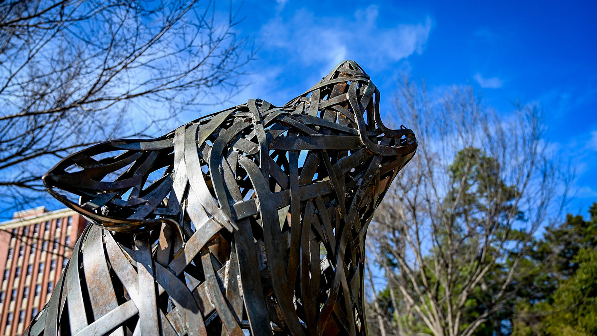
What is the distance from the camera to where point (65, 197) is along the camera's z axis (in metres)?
0.73

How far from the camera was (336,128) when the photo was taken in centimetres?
107

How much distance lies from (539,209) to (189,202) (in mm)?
7273

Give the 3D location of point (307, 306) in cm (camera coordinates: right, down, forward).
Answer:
(2, 29, 84)

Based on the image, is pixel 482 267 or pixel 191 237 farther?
pixel 482 267

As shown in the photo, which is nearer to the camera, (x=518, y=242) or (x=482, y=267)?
(x=518, y=242)

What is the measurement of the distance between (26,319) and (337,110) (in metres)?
28.6

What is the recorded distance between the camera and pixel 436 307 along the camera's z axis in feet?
21.3

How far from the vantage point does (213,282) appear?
2.49 ft

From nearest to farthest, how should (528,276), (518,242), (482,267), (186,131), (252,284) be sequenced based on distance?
1. (252,284)
2. (186,131)
3. (518,242)
4. (482,267)
5. (528,276)

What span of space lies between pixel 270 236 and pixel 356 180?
0.32 m

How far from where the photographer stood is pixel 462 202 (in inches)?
316

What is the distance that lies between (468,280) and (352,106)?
6.68 meters

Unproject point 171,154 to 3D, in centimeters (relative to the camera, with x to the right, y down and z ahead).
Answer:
(-31, -3, 97)

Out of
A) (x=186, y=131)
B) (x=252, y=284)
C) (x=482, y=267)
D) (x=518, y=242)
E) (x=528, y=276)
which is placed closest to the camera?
(x=252, y=284)

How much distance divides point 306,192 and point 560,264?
49.0 feet

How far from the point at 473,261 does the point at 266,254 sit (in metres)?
7.12

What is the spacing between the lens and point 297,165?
3.03 ft

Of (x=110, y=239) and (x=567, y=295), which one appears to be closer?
(x=110, y=239)

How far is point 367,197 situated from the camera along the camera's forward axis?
108 centimetres

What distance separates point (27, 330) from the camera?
926 millimetres

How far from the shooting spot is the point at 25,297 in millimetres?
24172

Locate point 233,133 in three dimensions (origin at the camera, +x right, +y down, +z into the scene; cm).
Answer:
(-16, -8, 96)
